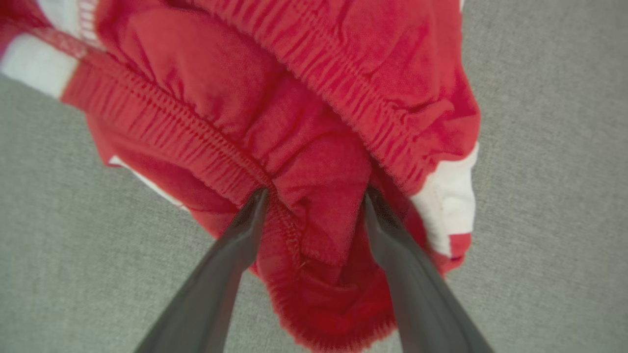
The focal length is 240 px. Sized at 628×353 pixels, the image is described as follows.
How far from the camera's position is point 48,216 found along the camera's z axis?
0.310 feet

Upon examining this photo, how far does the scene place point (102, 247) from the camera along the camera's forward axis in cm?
9.6

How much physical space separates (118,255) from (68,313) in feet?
0.123

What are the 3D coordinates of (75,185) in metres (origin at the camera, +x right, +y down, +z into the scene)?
(-0.097, 0.007, 0.095)

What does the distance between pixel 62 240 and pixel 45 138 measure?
0.140 ft

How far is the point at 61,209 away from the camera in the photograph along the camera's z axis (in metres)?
0.095

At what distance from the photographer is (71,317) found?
0.098 m

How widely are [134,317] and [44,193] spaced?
2.51 inches

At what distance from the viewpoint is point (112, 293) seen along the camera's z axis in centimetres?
9.7

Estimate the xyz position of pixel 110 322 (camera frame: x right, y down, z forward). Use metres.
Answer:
(-0.086, 0.066, 0.098)

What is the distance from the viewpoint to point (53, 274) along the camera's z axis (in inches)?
3.79

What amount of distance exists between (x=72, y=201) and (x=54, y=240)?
1.9cm

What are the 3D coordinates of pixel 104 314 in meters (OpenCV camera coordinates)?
(-0.088, 0.062, 0.097)

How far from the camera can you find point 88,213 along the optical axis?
96 mm

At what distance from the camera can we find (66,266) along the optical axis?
96 millimetres

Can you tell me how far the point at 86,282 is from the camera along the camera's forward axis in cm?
9.6
